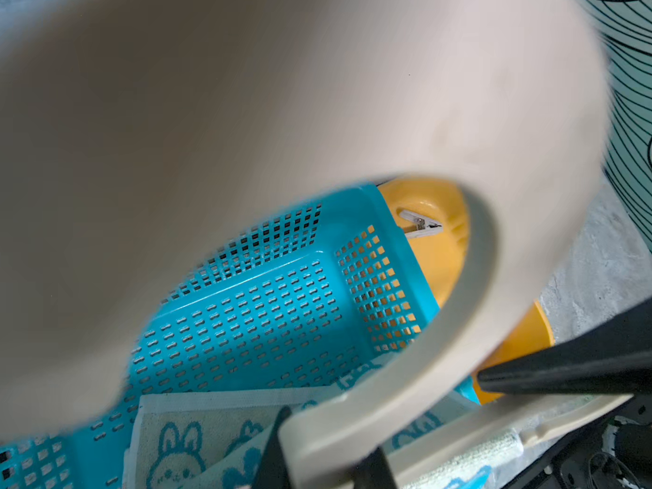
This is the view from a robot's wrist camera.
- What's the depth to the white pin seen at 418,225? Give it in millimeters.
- 407 millimeters.
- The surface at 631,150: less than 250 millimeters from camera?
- No.
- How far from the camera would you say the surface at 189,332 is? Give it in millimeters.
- 317 millimeters.
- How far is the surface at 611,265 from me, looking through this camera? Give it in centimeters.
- 48.4 centimeters.
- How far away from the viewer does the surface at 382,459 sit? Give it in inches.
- 2.8 inches.
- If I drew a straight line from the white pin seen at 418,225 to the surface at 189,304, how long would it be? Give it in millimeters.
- 283 millimeters.
